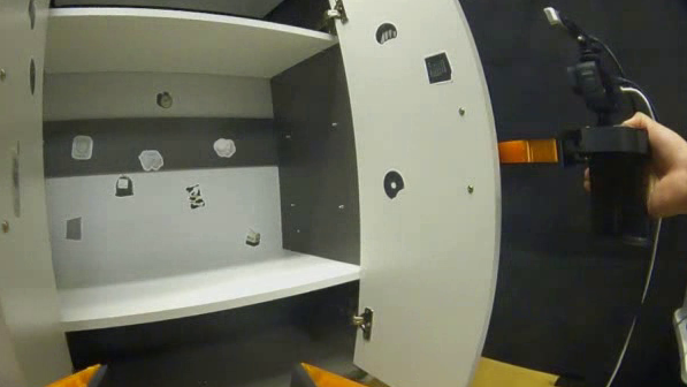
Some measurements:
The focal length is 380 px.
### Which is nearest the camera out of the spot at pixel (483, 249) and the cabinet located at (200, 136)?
The spot at pixel (483, 249)

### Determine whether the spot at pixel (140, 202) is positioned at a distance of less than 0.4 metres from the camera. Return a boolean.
False

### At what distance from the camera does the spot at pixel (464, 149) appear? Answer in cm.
About 43.8 centimetres

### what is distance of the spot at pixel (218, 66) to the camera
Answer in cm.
About 64.8 centimetres

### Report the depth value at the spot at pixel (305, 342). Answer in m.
About 0.685 metres

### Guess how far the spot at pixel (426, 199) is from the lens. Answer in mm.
About 487 millimetres

